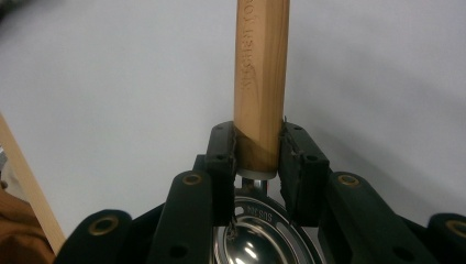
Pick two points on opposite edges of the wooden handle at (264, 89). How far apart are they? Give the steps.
Actual size ≈ 1.9 cm
Edge pixels: (236, 88), (284, 90)
Size in pixels = √((284 - 236)² + (90 - 88)²) = 48 px
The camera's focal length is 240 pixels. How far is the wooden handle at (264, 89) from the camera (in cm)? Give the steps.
Depth = focal length · actual size / size in pixels = 240 · 1.9 / 48 = 9.5 cm
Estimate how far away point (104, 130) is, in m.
0.208
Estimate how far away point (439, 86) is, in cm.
14.4
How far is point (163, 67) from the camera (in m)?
0.210
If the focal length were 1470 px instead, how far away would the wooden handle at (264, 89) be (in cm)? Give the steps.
Depth = focal length · actual size / size in pixels = 1470 · 1.9 / 48 = 58.2 cm
